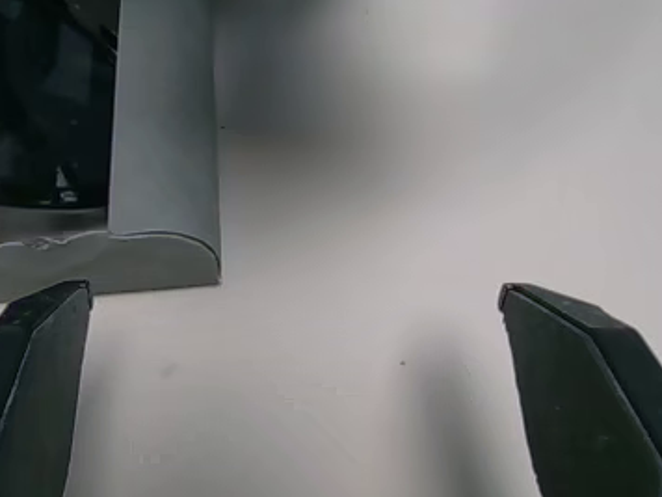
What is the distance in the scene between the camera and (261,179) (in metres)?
0.185

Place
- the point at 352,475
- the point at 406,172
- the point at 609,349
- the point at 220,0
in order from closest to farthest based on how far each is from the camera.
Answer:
the point at 609,349 < the point at 352,475 < the point at 406,172 < the point at 220,0

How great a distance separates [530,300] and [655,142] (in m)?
0.089

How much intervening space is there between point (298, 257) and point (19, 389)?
9.5 centimetres

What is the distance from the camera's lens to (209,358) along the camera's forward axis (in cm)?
16.1

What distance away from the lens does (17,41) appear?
6.56 inches

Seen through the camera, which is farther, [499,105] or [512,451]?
[499,105]

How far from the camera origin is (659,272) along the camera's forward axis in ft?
0.563

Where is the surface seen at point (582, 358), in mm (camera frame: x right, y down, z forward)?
(34, 15, 104)

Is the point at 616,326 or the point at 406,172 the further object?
the point at 406,172

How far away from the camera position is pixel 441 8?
214mm

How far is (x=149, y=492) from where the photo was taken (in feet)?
0.481

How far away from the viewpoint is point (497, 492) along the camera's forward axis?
0.484 ft

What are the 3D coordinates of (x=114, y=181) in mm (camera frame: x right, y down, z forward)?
(-47, -15, 157)

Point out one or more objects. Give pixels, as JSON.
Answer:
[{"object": "grey glasses case", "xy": [160, 94]}]

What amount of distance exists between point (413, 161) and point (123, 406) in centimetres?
9.2

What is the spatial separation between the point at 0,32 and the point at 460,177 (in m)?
0.116

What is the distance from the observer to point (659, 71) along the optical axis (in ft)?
0.660
